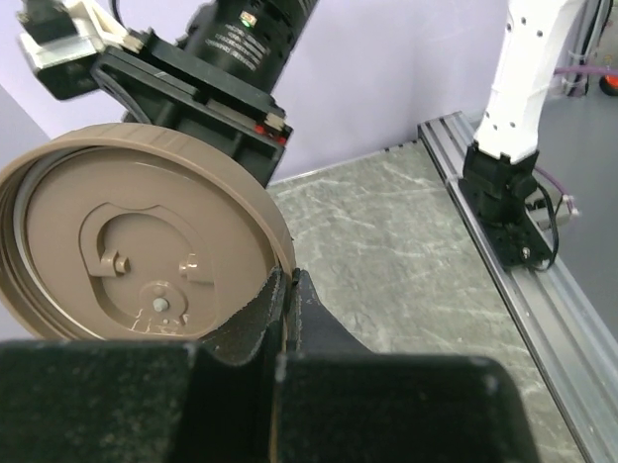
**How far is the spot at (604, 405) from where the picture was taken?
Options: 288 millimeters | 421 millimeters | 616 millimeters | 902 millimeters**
421 millimeters

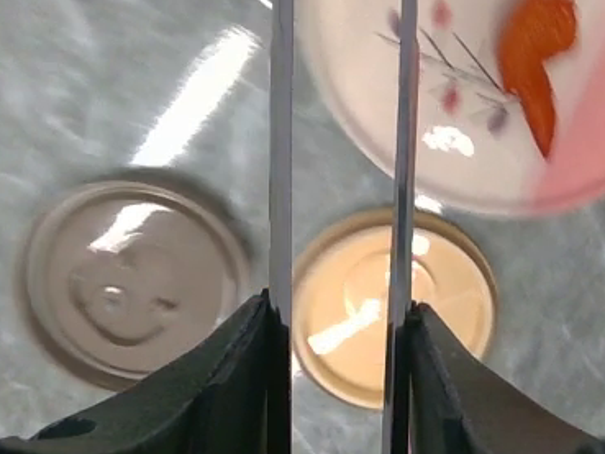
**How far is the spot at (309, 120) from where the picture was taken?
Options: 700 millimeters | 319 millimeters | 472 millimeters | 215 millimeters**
319 millimeters

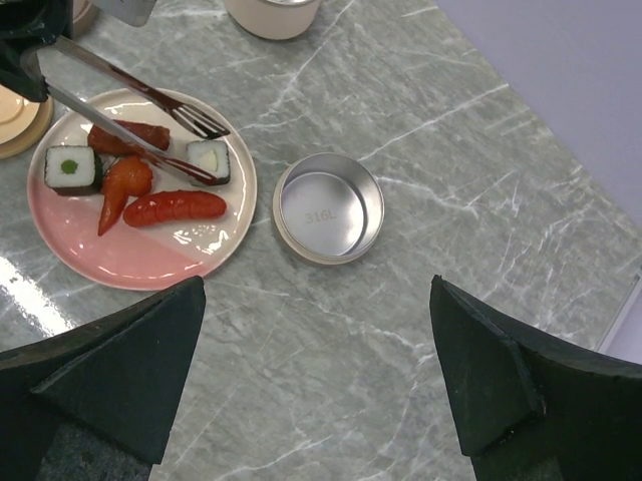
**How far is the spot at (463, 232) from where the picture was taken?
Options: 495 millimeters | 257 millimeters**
495 millimeters

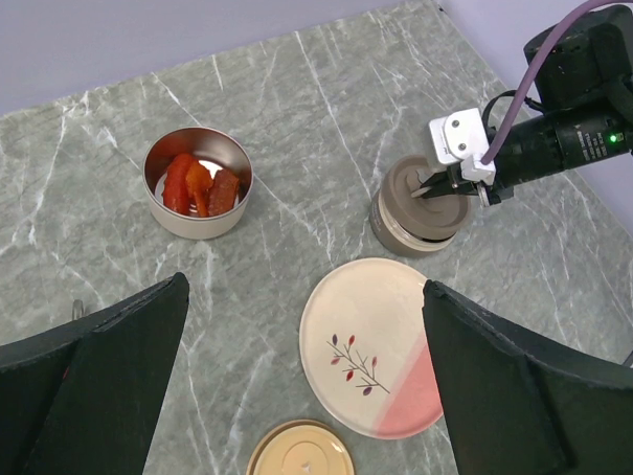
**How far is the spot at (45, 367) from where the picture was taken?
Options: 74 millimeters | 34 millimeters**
74 millimeters

